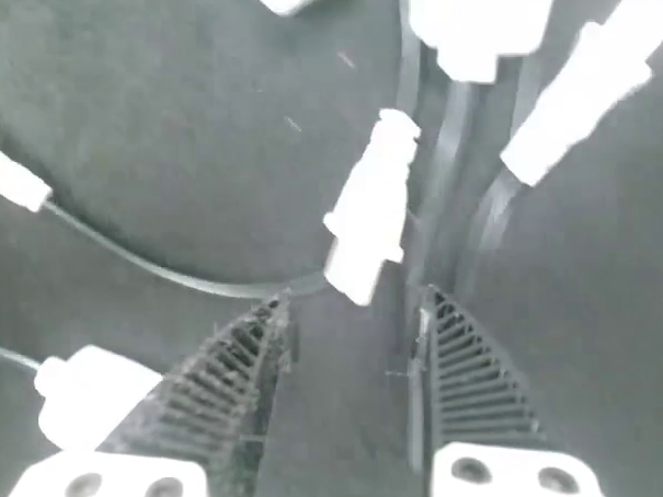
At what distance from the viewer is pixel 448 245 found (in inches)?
6.52

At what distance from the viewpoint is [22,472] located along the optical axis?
7.53 inches

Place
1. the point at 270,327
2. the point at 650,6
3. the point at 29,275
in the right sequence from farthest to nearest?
the point at 29,275
the point at 650,6
the point at 270,327

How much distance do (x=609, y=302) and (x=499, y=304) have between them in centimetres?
3.8

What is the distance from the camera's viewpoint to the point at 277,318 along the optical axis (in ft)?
0.394

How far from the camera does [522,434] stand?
85mm

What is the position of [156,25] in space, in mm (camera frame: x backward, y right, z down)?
(-142, -50, -64)

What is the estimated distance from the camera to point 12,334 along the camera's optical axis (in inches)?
6.80

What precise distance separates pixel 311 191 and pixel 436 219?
0.137 ft

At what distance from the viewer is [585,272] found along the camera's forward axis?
17.0 cm

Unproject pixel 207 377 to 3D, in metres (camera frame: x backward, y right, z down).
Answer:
(-0.098, -0.024, 0.025)

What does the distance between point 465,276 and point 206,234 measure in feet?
0.288

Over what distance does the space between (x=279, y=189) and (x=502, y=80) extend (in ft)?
0.246

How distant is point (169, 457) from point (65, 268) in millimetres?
107

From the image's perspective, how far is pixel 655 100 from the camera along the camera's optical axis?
0.151 m

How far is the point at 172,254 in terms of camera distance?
6.48 inches

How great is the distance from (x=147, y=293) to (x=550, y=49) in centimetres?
14.8

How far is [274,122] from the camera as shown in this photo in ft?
0.497

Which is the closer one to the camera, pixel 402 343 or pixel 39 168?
pixel 39 168

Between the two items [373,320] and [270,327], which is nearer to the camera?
[270,327]

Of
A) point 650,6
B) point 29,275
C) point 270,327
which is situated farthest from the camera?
point 29,275

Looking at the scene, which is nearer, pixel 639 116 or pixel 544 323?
pixel 639 116

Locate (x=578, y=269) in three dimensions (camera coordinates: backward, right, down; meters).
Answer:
(-0.169, 0.083, 0.007)
